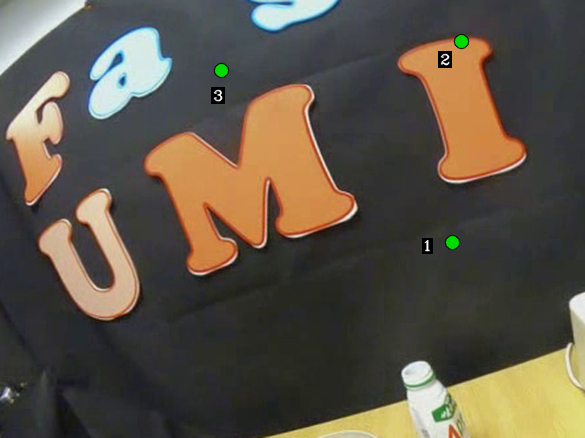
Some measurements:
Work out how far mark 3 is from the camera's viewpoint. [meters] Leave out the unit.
0.832
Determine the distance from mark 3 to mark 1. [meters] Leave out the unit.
0.613
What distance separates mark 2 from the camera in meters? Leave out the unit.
0.696
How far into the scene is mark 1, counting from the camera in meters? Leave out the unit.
0.729
